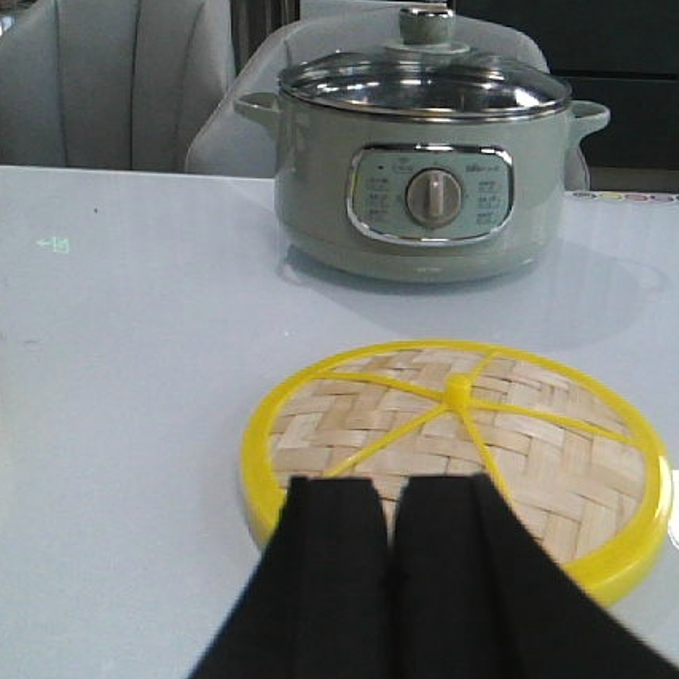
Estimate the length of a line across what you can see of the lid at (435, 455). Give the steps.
True size ~ 21.5 cm
Endpoints: (248, 422), (672, 497)
Apparent size = sqrt((672 - 248)**2 + (497 - 422)**2) = 431 px
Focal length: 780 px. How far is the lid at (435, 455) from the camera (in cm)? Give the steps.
Depth = focal length * true size / apparent size = 780 * 21.5 / 431 = 38.9 cm
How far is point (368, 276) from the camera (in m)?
0.615
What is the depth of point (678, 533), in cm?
38.4
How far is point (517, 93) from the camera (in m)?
0.611
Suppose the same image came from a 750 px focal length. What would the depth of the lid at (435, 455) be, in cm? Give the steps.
Depth = focal length * true size / apparent size = 750 * 21.5 / 431 = 37.4 cm
